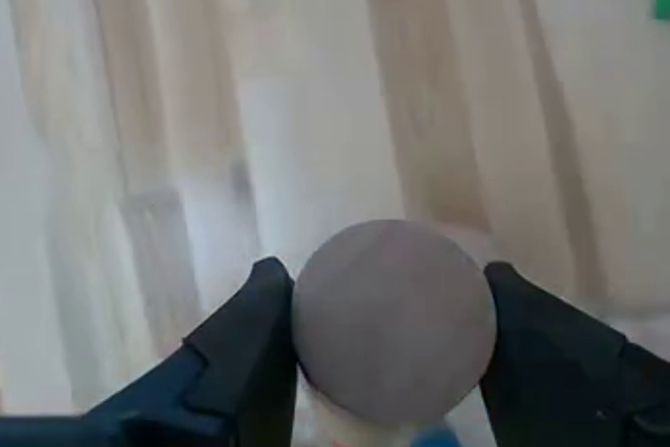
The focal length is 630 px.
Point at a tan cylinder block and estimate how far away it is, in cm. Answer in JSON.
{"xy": [397, 315], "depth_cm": 9.0}
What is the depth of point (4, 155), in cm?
38.2
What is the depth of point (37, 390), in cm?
37.5
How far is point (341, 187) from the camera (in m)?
0.37
